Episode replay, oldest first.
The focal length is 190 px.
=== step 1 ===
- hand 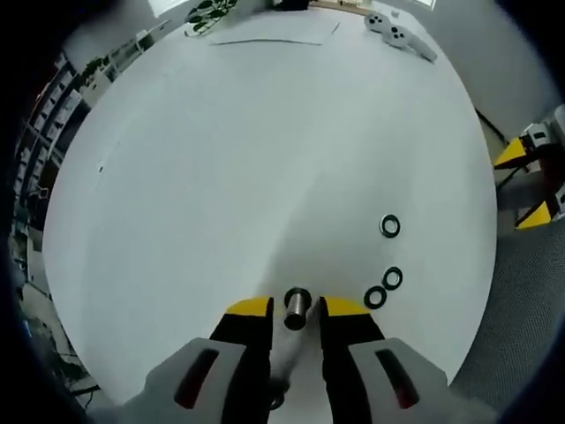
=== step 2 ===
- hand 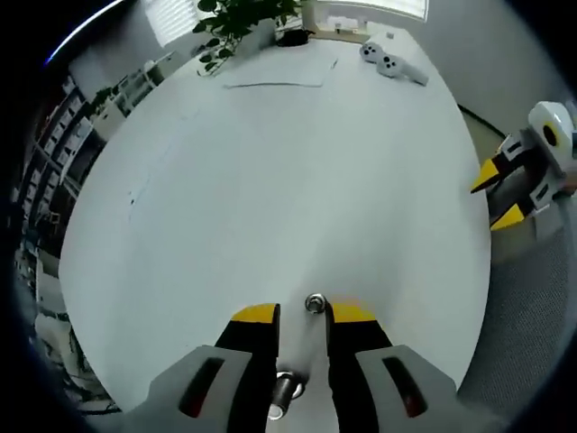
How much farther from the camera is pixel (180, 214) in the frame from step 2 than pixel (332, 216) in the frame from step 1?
8.9 cm
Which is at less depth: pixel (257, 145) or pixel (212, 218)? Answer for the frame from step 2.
pixel (212, 218)
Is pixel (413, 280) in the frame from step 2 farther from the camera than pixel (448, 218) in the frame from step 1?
yes
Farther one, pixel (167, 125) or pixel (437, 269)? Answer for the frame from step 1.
pixel (167, 125)
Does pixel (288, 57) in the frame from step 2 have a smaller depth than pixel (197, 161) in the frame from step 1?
no
